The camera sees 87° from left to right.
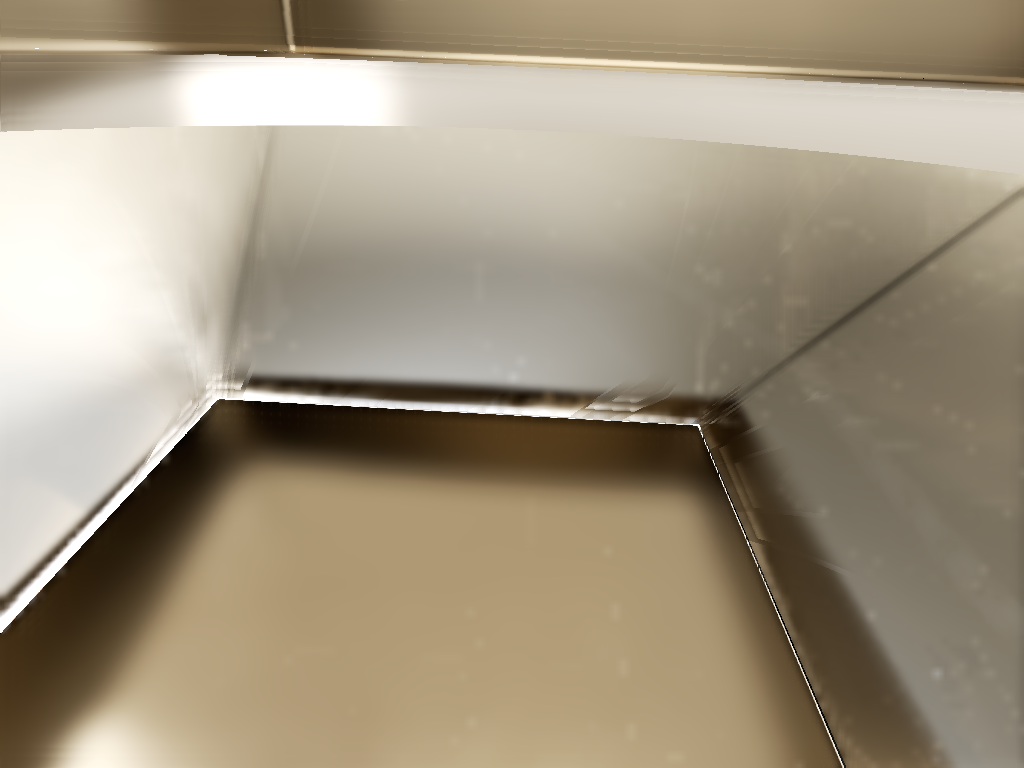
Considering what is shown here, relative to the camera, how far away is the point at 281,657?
0.24 metres

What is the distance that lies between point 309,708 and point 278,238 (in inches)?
7.37

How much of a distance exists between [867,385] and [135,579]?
347mm

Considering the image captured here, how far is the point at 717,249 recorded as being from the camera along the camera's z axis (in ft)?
0.60

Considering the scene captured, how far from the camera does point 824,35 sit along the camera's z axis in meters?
0.11

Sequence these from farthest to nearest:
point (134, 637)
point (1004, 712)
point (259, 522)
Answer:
point (259, 522) → point (134, 637) → point (1004, 712)

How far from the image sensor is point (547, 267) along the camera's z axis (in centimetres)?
20.1

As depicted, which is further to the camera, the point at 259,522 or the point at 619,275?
the point at 259,522

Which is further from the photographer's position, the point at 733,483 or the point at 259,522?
the point at 733,483

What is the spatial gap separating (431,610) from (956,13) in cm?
27.3

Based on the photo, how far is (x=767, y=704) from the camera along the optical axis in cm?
22.9

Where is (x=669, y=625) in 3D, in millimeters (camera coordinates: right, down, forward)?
(76, 116, 259)

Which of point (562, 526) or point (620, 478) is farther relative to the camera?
point (620, 478)

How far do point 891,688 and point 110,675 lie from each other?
1.006 feet

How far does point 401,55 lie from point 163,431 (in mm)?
259

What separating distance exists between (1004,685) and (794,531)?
0.11 m

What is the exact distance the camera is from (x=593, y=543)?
0.988ft

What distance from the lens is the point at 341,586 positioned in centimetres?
27.1

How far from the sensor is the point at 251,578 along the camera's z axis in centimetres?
27.3

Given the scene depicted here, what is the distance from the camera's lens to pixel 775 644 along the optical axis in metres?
0.25

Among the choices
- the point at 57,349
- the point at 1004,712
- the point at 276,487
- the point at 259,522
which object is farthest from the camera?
the point at 276,487

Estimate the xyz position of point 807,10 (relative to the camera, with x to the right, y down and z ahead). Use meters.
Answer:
(0.061, -0.078, 0.112)

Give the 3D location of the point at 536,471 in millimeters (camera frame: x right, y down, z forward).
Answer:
(16, 57, 351)
